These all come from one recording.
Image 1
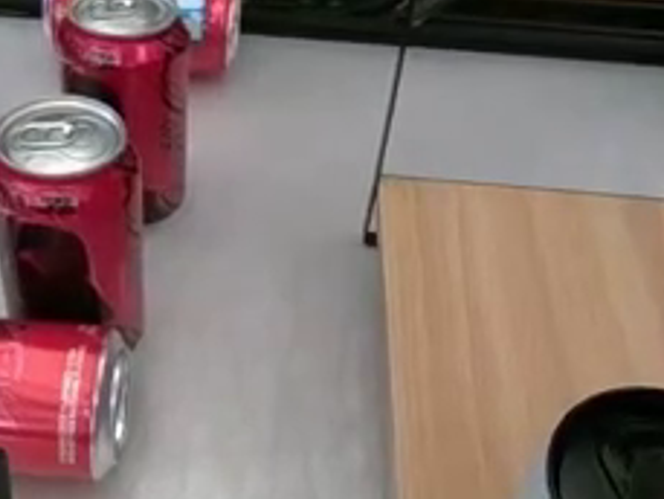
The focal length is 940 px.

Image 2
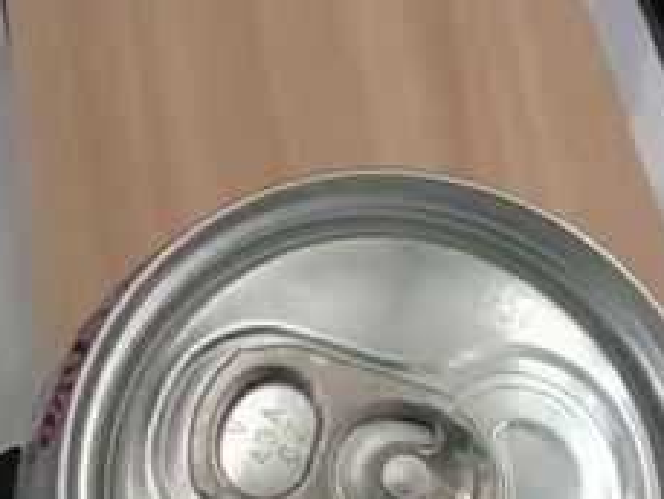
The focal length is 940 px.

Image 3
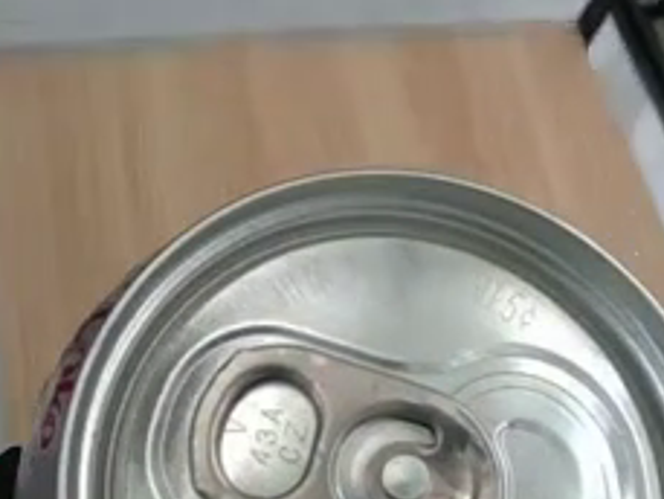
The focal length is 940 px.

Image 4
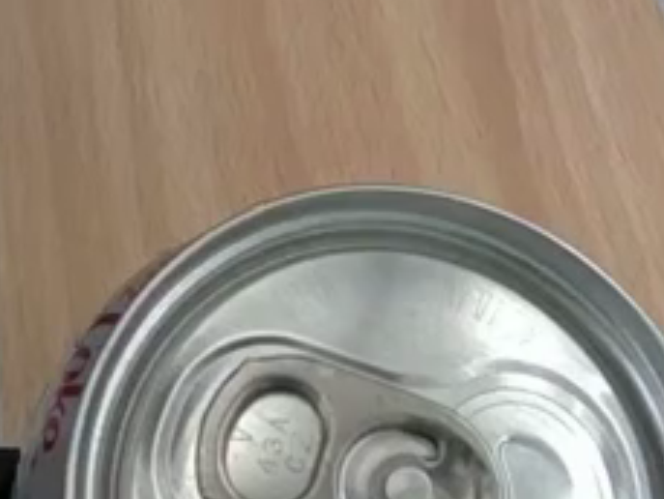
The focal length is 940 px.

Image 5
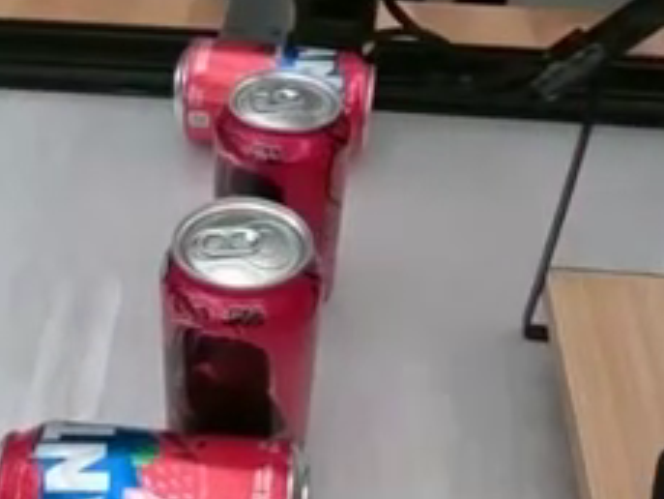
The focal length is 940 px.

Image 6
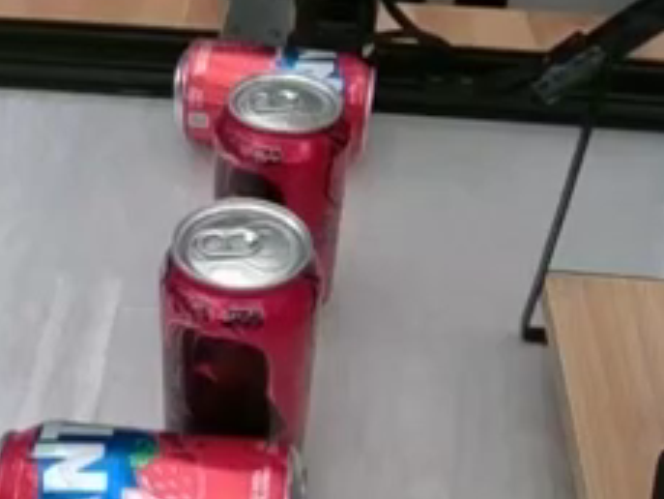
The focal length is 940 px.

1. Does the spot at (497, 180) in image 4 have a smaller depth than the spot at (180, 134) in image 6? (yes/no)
Yes
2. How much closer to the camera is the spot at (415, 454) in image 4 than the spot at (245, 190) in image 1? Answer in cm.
47.8
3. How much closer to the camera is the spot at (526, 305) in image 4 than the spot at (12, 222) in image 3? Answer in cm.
15.4
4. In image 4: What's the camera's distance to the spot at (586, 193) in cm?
25.0
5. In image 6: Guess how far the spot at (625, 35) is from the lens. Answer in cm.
64.7
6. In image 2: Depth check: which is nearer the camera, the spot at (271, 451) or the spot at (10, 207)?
spot at (271, 451)
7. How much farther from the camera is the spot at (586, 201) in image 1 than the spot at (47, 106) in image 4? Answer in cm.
28.7
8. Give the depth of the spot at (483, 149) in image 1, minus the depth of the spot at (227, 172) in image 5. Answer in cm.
17.1
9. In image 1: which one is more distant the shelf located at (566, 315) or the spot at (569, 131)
spot at (569, 131)
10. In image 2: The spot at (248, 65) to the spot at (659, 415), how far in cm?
23.4
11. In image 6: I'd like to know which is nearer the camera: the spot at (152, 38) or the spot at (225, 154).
spot at (225, 154)
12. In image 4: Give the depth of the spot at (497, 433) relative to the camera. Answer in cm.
8.3
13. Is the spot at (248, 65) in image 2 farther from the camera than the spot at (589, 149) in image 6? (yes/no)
No
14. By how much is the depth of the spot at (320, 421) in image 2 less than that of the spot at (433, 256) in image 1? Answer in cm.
39.0
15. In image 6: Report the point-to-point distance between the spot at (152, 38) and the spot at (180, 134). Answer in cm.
11.0
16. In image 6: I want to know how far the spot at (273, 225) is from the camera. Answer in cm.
37.3
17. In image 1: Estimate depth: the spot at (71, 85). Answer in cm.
46.0
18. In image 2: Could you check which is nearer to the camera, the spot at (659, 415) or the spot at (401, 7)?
spot at (659, 415)
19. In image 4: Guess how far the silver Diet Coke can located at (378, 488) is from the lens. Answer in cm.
7.9
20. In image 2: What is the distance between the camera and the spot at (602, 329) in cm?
8.9
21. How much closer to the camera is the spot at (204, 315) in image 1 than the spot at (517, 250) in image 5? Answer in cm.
8.8
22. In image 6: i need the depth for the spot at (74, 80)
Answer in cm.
66.2
